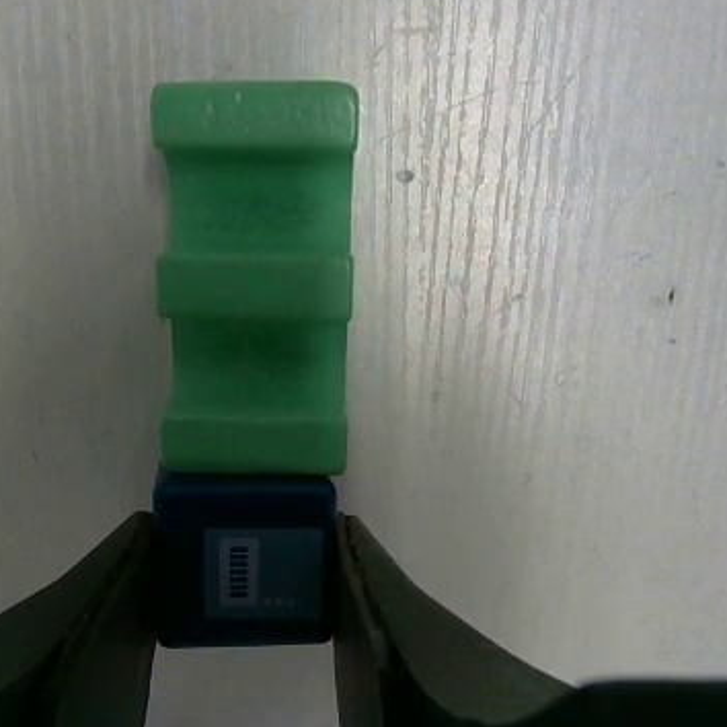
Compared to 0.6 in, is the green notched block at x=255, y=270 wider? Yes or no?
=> yes
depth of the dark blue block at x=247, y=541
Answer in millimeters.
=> about 131 mm
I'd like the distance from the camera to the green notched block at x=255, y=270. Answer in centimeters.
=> about 12.3 cm
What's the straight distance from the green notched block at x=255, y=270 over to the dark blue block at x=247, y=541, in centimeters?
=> about 4.3 cm
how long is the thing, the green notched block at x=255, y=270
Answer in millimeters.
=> about 58 mm
